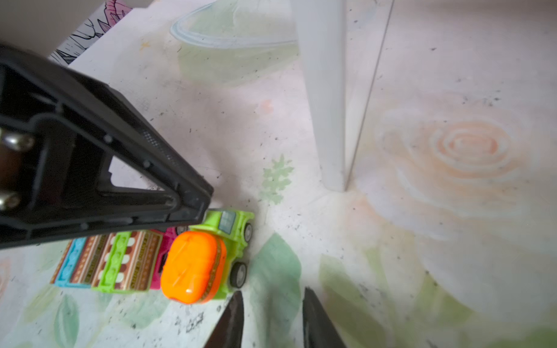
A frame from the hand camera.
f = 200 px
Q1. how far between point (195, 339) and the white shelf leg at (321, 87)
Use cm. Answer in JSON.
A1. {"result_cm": 13.0}

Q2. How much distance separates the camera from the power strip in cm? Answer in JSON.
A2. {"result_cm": null}

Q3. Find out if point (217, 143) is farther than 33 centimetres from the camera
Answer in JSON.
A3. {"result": false}

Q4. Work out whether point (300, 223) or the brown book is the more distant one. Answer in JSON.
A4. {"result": null}

